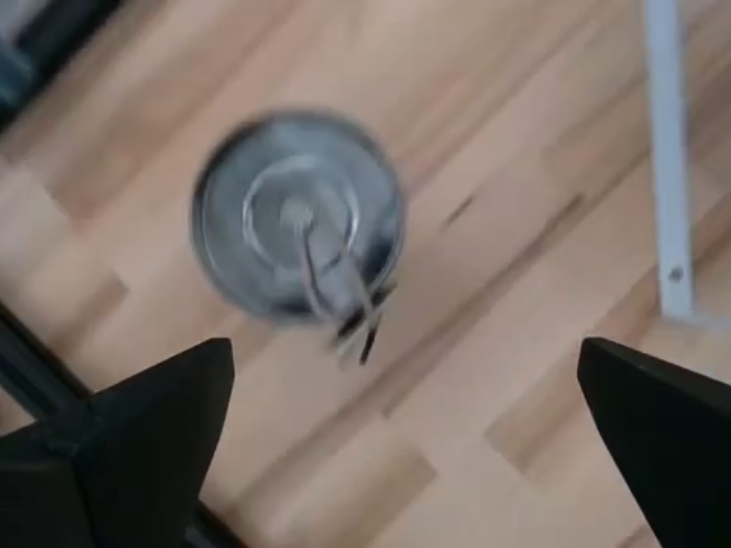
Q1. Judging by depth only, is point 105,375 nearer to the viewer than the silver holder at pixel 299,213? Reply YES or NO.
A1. NO.

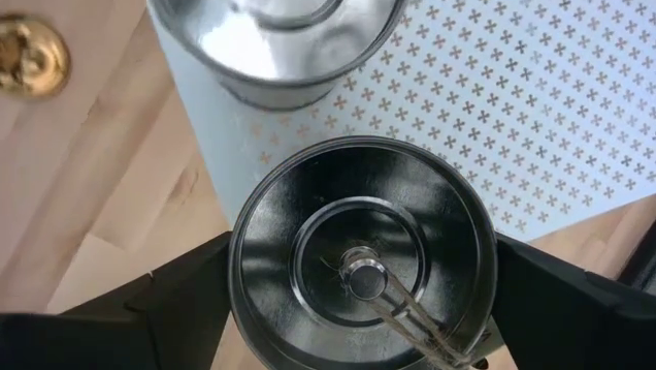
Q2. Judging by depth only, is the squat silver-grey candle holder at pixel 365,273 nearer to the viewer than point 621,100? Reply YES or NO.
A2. YES.

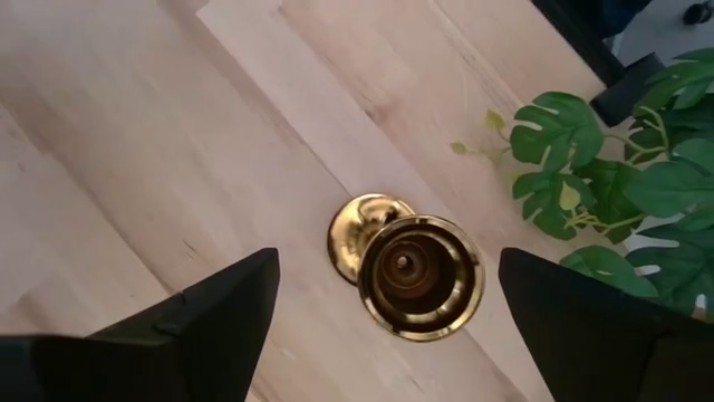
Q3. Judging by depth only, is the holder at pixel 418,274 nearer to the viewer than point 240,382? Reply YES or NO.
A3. NO.

